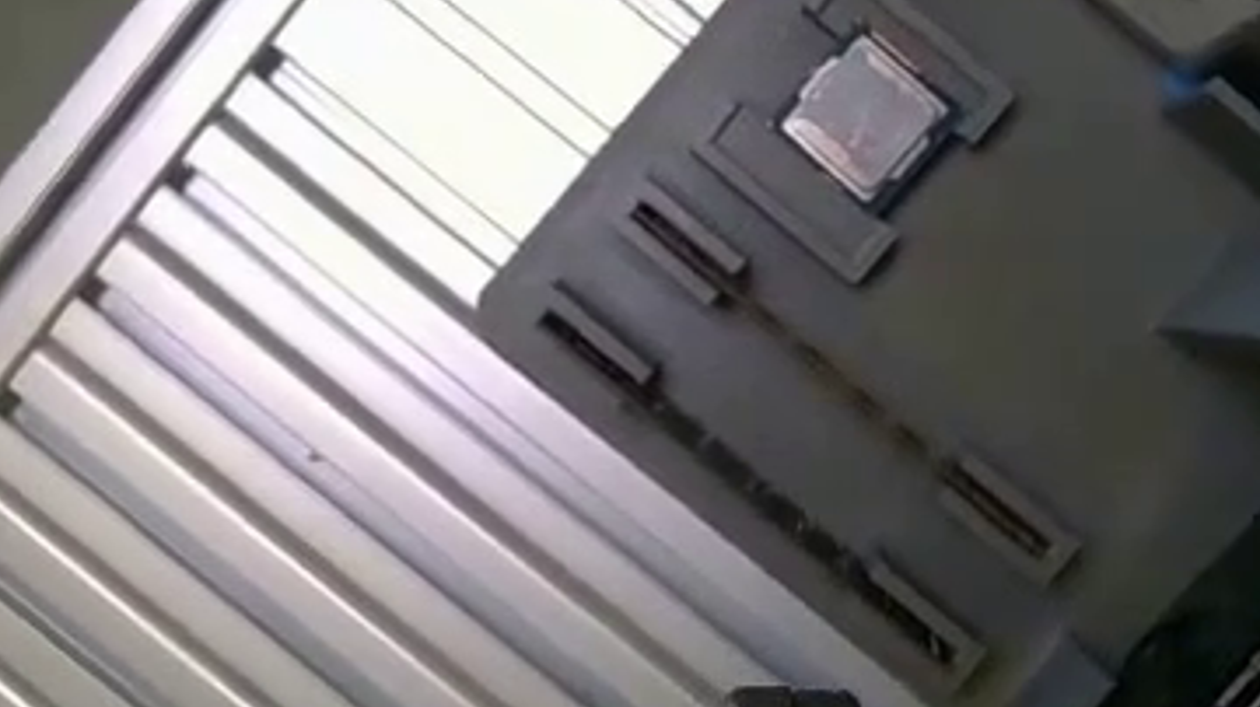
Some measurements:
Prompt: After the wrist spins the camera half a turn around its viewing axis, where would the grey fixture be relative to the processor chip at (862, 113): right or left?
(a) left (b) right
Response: a

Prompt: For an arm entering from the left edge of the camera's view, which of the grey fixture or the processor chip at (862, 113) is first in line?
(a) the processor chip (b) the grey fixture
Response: a

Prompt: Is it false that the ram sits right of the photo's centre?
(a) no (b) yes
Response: a

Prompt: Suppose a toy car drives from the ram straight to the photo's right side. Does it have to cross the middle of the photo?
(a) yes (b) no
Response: b

